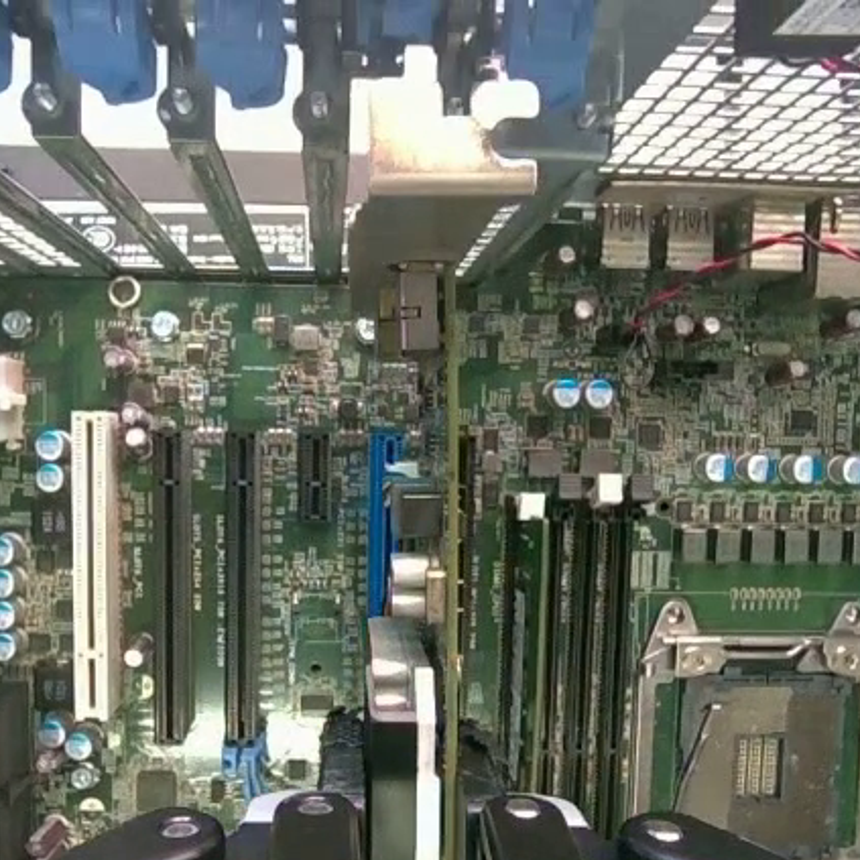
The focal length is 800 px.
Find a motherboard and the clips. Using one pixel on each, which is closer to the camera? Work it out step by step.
Motherboard: pixel (263, 366), depth ≈ 23.0 cm
Clips: pixel (102, 39), depth ≈ 10.5 cm
Compare the depths: 10.5 < 23.0
Answer: clips
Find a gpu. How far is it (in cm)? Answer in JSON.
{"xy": [407, 710], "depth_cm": 13.0}
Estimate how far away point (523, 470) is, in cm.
23.4
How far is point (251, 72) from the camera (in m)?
0.11
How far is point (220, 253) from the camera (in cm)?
20.1
